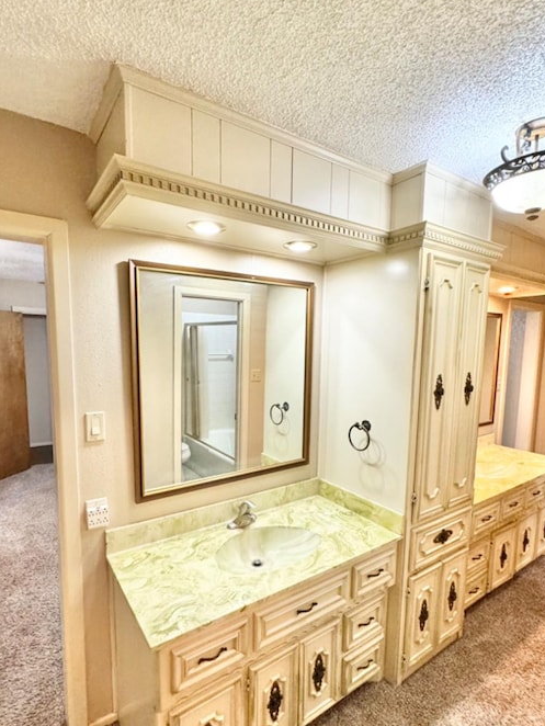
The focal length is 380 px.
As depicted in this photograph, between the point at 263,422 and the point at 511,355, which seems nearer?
the point at 263,422

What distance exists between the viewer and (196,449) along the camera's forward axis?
1.77 metres

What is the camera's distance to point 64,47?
1.06m

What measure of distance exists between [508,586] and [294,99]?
322cm

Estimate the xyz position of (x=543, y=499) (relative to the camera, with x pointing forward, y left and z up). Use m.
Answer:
(2.83, -2.03, -1.04)

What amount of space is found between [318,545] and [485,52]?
179 centimetres

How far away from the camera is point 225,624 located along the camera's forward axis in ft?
3.93

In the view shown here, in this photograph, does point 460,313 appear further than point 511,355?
No

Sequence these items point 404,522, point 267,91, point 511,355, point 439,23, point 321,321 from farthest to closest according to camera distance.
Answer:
point 511,355 → point 321,321 → point 404,522 → point 267,91 → point 439,23

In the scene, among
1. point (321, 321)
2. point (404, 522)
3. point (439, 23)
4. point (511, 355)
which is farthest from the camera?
point (511, 355)

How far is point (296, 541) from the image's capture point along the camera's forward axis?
177 centimetres

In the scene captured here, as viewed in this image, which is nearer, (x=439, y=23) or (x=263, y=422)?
(x=439, y=23)

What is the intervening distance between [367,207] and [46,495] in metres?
4.24

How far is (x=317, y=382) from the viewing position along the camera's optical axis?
7.04ft

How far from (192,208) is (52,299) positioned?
64cm

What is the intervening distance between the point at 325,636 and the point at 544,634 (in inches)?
63.5

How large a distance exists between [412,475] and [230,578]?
3.07 ft

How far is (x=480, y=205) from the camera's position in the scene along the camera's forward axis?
77.3 inches

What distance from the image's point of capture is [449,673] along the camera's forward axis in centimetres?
186

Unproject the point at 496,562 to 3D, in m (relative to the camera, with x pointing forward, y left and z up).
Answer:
(2.46, -1.48, -1.33)

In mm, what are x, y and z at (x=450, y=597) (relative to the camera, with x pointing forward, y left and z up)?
(2010, -969, -1290)

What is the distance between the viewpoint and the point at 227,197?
1.33 m

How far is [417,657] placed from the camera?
6.07 feet
